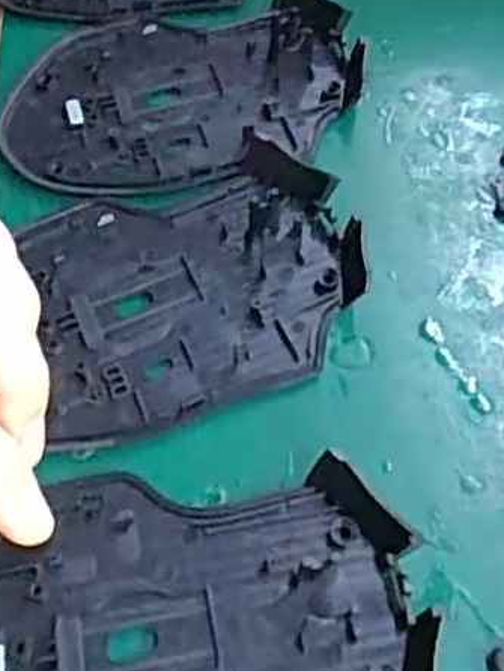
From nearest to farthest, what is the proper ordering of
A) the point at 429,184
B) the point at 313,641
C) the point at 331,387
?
the point at 313,641
the point at 331,387
the point at 429,184

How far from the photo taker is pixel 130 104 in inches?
10.93

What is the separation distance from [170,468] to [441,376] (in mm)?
74

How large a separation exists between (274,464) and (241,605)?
0.114 feet

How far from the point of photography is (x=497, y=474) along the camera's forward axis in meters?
0.23

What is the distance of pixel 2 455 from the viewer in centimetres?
20.6

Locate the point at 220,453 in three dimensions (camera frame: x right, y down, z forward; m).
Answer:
(-0.008, 0.029, 0.231)

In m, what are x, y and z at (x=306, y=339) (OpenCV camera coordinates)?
(0.014, 0.000, 0.241)

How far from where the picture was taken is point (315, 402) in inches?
9.38

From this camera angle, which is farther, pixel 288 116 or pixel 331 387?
pixel 288 116

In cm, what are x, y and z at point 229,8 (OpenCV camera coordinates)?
(-0.8, -11.5, 30.0)

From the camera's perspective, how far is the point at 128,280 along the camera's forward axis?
0.822 ft

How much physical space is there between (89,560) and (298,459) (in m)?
0.06

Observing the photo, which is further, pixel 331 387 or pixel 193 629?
pixel 331 387

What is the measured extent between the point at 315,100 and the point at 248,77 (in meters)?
0.02

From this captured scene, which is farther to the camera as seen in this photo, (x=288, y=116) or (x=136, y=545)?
(x=288, y=116)

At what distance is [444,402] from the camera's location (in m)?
0.24

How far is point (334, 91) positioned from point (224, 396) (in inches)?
4.35

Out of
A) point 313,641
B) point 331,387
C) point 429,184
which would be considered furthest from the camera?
point 429,184

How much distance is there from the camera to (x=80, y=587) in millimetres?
214

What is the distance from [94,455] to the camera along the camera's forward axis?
229 millimetres

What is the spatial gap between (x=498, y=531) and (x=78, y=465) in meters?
0.10

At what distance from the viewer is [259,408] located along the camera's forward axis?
236 millimetres
